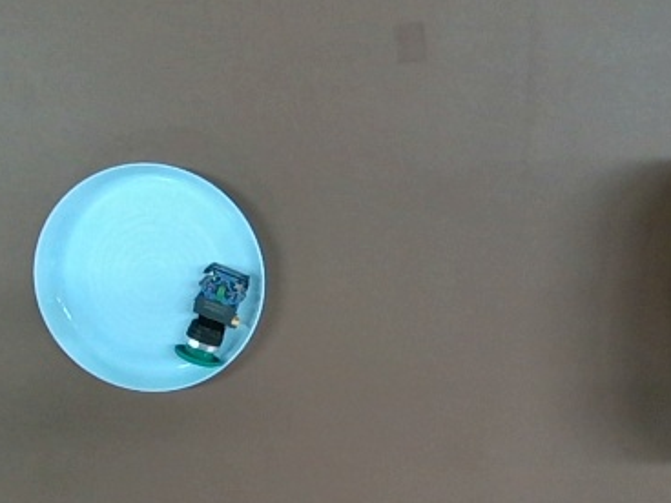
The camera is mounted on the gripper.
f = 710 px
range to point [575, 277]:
57 centimetres
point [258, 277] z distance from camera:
56 centimetres
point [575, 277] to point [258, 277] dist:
26 centimetres
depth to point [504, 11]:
55 centimetres
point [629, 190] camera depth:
56 centimetres
